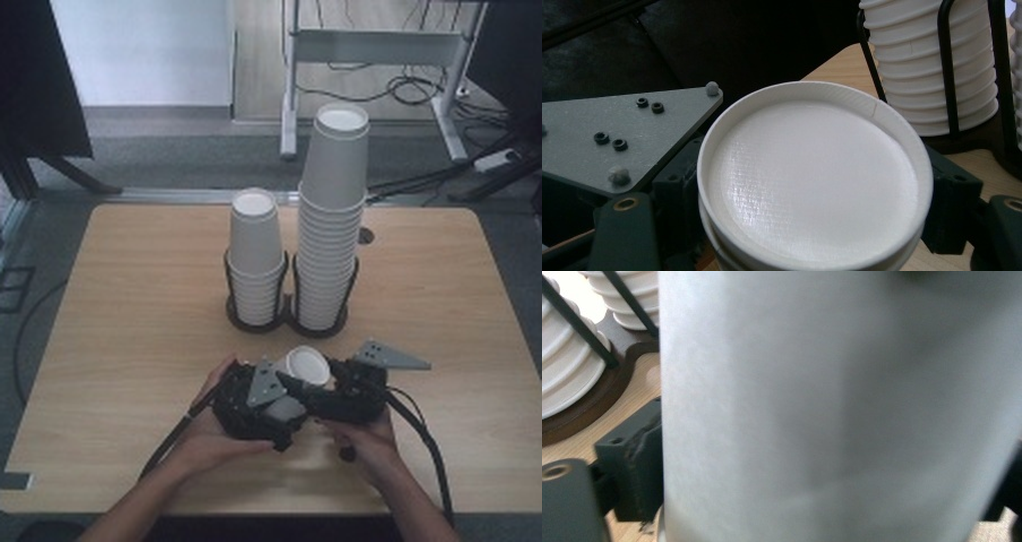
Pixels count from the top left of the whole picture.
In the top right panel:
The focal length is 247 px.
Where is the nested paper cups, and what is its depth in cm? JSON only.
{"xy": [814, 186], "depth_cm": 6.8}
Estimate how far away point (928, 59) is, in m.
0.181
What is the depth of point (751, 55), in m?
1.217
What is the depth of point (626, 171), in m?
0.079
